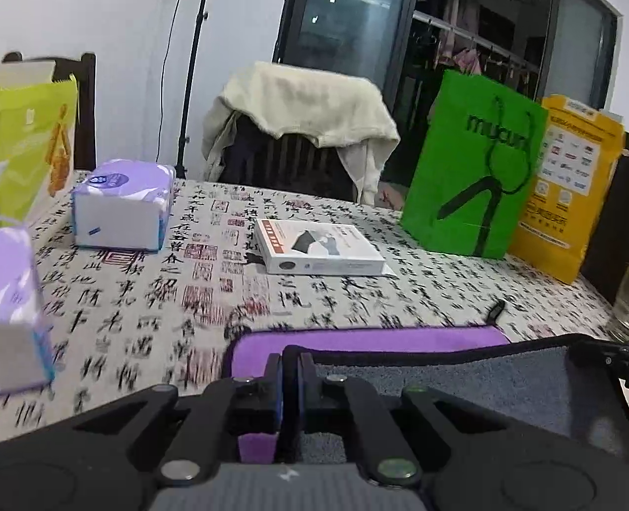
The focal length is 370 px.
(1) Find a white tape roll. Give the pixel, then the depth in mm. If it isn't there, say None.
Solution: None
(2) Give the pixel coordinates of a green bag. If it isn't there, say None.
Solution: column 471, row 163
(3) Work out how far the yellow bag at column 570, row 188 is from the camera's viewpoint. In mm, please. Roughly is fine. Number only. If it isn't there, say None.
Solution: 514
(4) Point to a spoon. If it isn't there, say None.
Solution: None
(5) Locate the white flat box with one point. If it isn't there, say None.
Solution: column 317, row 247
